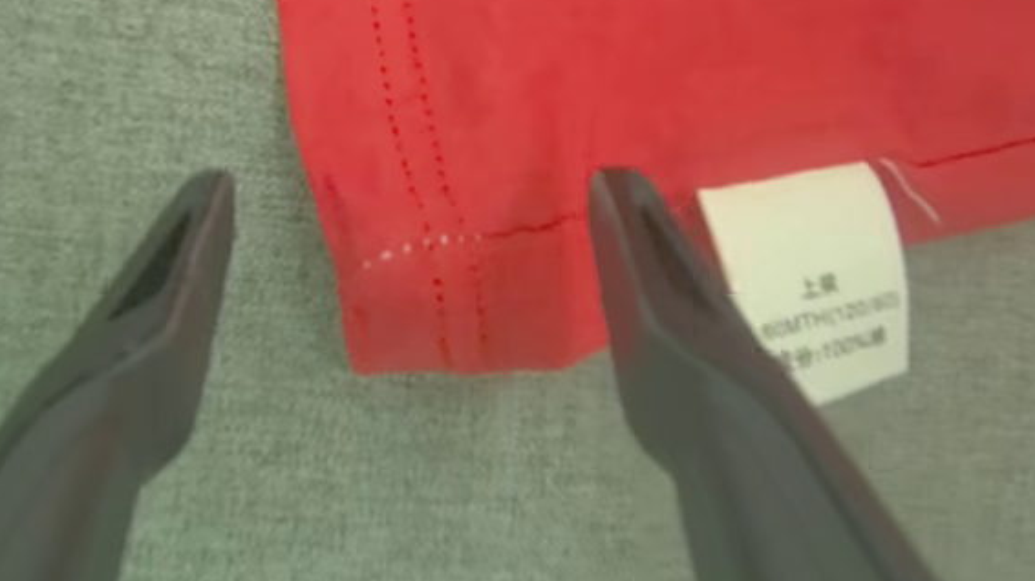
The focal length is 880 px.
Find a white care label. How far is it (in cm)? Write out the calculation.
Pixel: (803, 227)
Endpoints: (786, 176), (857, 389)
Apparent span = √((857 - 786)² + (389 - 176)²) = 225 px
Physical span ≈ 3.1 cm
Depth = focal length · physical span / apparent span = 880 · 3.1 / 225 = 12.1 cm
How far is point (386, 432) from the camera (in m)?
0.123
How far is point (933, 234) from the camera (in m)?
0.149
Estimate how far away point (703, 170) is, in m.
0.134
